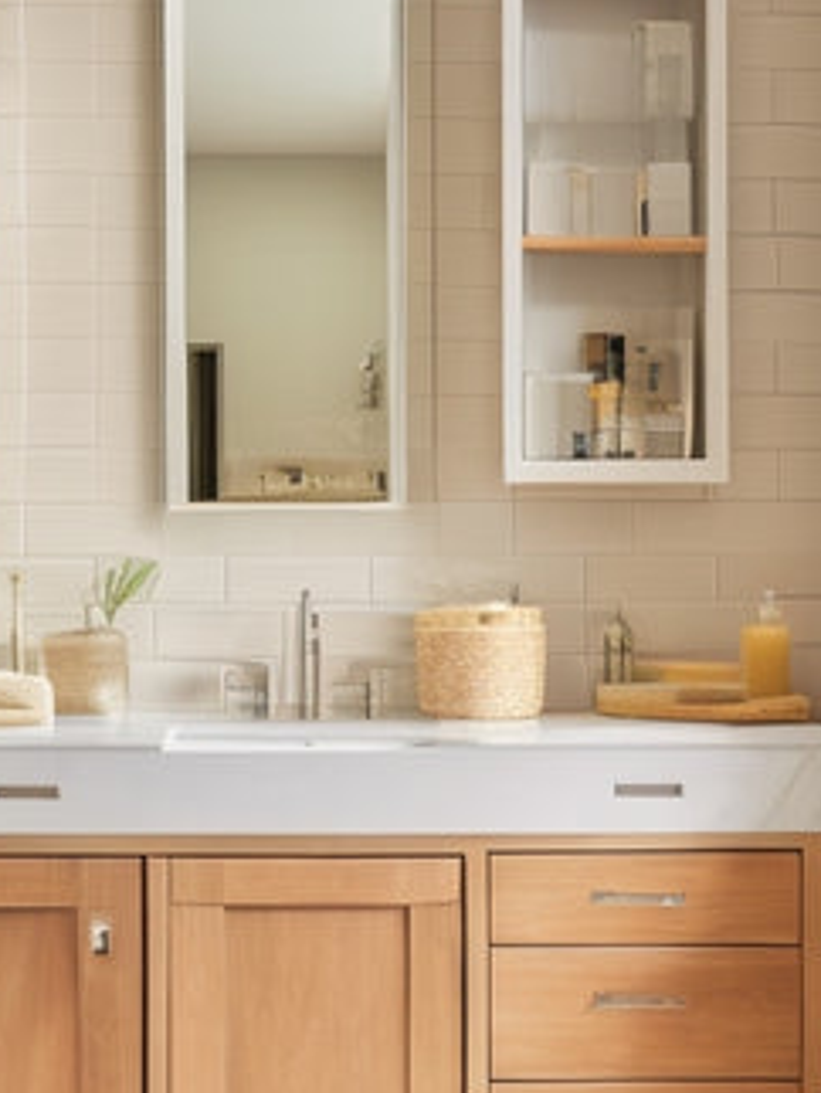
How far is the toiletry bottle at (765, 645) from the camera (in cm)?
318.8
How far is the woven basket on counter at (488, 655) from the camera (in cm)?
318.5
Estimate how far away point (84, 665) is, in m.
3.217
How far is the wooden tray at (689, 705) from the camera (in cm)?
316.8
